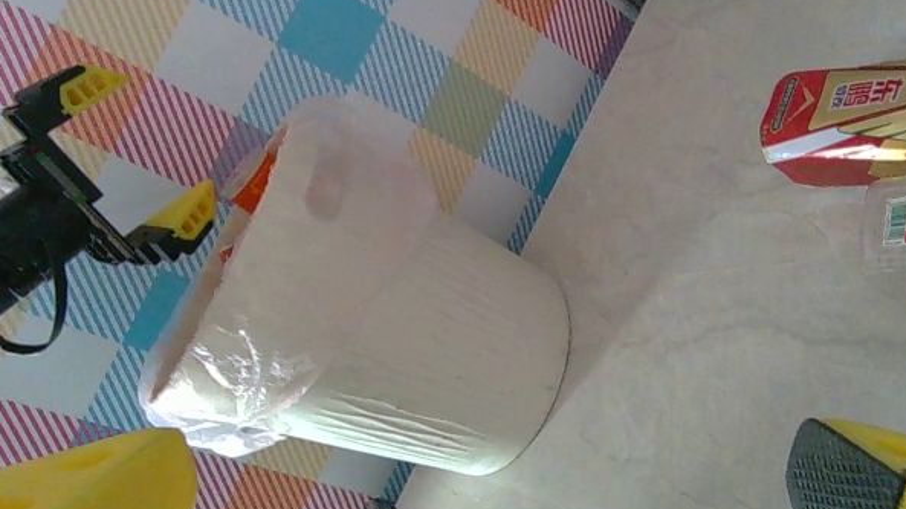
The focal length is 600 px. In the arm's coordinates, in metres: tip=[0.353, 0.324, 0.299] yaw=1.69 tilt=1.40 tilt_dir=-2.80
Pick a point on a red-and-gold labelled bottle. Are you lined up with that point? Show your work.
Red-and-gold labelled bottle: pixel (863, 119)
Spot straight below the gripper: below the picture
Gap right in the picture ~ 0.057 m
Gap up in the picture ~ 0.232 m
Picture right, in the arm's axes = (cos(yaw), sin(yaw)) = (cos(1.69), sin(1.69)) = (-0.119, 0.993)
Picture up, in the arm's axes = (-sin(yaw), cos(yaw)) = (-0.993, -0.119)
Move = gap right * picture right + gap up * picture up = 0.057 * (-0.119, 0.993) + 0.232 * (-0.993, -0.119) = (-0.237, 0.029) m
Target = tip + move = (0.353, 0.324) + (-0.237, 0.029) = (0.116, 0.353) m
Distance to move = sqrt((-0.237)**2 + 0.029**2) = 0.239 m
Lined up (within 0.02 m)? 0.239 >= 0.02, so no
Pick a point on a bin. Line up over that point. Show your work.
Bin: pixel (460, 366)
Spot straight below the gripper: below the picture
Gap right in the picture ~ -0.269 m
Gap up in the picture ~ 0.243 m
Picture right, in the arm's axes = (cos(yaw), sin(yaw)) = (cos(1.69), sin(1.69)) = (-0.119, 0.993)
Picture up, in the arm's axes = (-sin(yaw), cos(yaw)) = (-0.993, -0.119)
Move = gap right * picture right + gap up * picture up = -0.269 * (-0.119, 0.993) + 0.243 * (-0.993, -0.119) = (-0.209, -0.296) m
Target = tip + move = (0.353, 0.324) + (-0.209, -0.296) = (0.144, 0.028) m
Distance to move = sqrt((-0.209)**2 + (-0.296)**2) = 0.362 m
Lined up already (within 0.02 m)? 0.362 >= 0.02, so no
